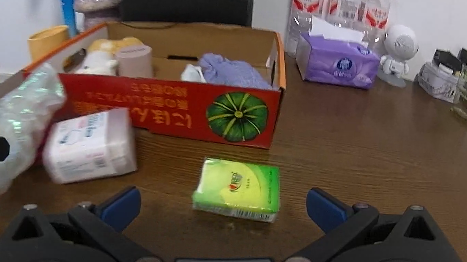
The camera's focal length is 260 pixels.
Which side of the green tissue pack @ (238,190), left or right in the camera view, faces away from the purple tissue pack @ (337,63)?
left
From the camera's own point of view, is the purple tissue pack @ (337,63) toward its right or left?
right
